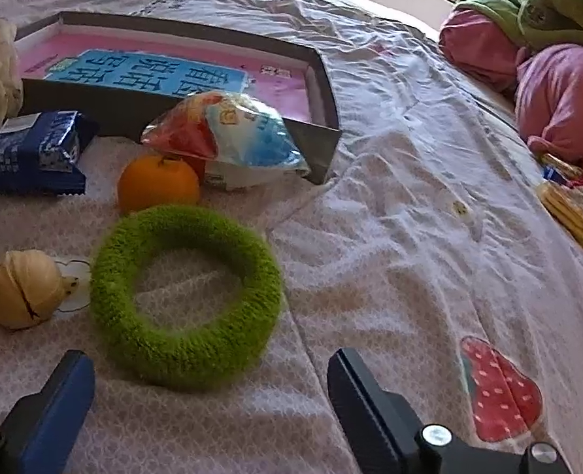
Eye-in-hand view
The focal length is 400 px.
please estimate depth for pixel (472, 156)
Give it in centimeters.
Around 40.5 cm.
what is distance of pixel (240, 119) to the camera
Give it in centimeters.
Around 18.5 cm.
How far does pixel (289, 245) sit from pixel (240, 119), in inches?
Around 2.6 in.
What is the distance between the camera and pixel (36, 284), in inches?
Around 4.7 in.
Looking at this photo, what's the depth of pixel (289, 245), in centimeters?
Around 19.7 cm.
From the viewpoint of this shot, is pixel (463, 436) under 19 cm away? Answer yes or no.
Yes.
